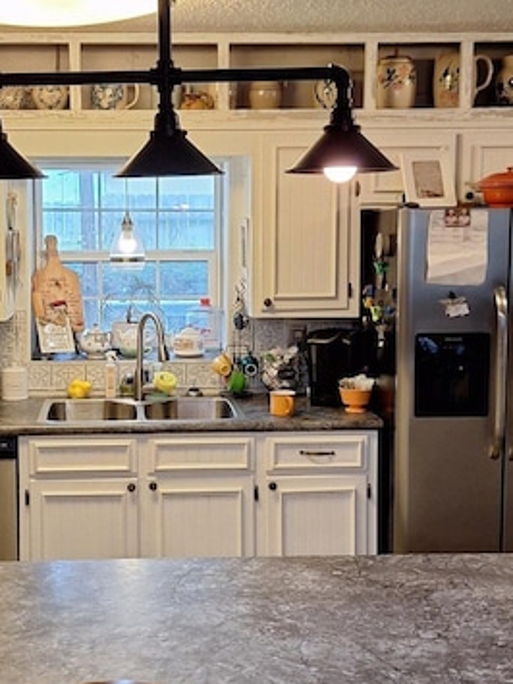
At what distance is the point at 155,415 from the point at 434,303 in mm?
1346

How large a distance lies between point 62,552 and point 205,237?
1.63 meters

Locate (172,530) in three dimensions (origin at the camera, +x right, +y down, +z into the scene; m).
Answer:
(-0.34, 0.75, 4.23)

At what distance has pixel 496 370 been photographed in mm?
3914

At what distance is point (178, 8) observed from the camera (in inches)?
152

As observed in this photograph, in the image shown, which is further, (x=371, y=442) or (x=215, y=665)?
(x=371, y=442)

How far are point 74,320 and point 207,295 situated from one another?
0.63 metres

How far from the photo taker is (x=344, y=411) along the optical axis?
439 centimetres

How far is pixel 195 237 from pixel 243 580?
9.14 ft

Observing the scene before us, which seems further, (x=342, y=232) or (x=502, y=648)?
(x=342, y=232)

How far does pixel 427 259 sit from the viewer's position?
390 centimetres

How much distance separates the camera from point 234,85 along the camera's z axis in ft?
15.0

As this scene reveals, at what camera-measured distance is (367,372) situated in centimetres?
447

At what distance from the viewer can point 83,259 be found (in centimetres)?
485

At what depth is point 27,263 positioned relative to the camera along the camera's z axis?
4748mm

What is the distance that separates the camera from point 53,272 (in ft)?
15.7

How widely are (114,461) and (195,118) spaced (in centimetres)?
145

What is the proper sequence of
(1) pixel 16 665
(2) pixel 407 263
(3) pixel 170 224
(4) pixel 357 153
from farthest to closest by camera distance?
1. (3) pixel 170 224
2. (2) pixel 407 263
3. (4) pixel 357 153
4. (1) pixel 16 665

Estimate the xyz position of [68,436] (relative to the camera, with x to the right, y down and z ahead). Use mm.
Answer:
(-738, 370, 4127)

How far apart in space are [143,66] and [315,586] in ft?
9.12

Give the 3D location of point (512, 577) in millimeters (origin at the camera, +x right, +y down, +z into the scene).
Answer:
(570, 530, 2460)

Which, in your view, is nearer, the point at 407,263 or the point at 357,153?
the point at 357,153

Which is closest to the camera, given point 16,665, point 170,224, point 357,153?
point 16,665
